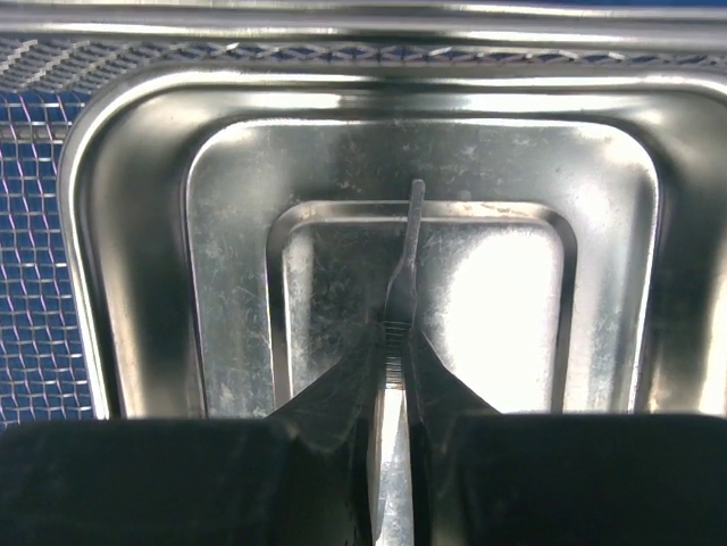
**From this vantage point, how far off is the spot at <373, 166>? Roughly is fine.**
14 centimetres

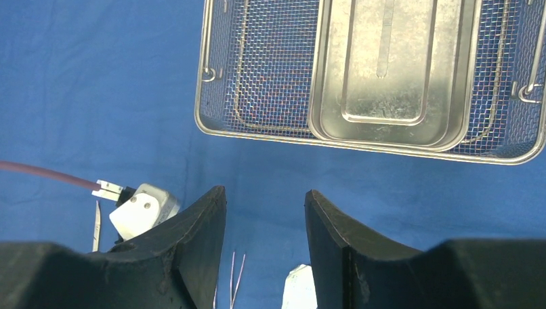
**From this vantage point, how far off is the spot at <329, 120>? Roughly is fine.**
37 centimetres

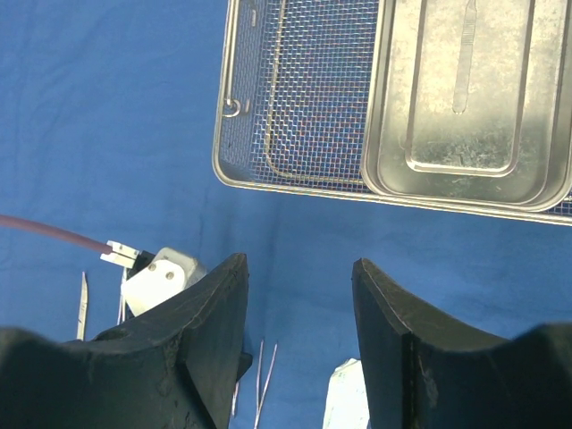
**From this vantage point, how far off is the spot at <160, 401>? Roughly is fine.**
6 centimetres

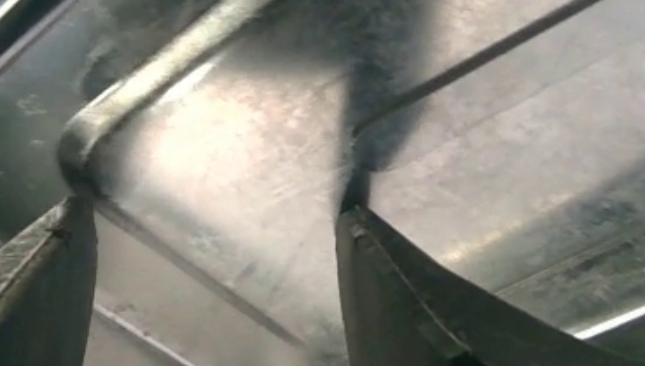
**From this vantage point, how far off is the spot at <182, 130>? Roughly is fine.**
14 centimetres

